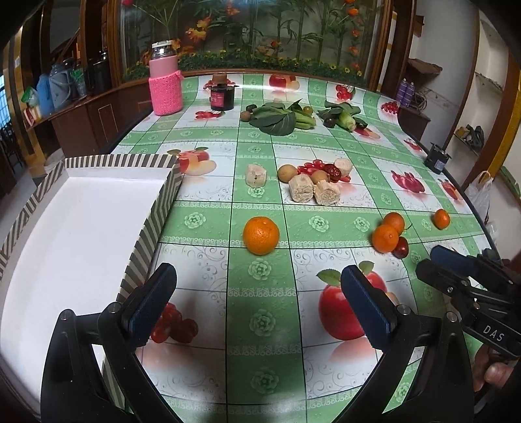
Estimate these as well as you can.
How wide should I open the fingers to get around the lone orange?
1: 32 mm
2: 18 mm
1
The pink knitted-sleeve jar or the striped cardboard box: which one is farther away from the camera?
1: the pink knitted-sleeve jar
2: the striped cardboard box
1
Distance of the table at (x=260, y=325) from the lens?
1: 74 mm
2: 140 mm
2
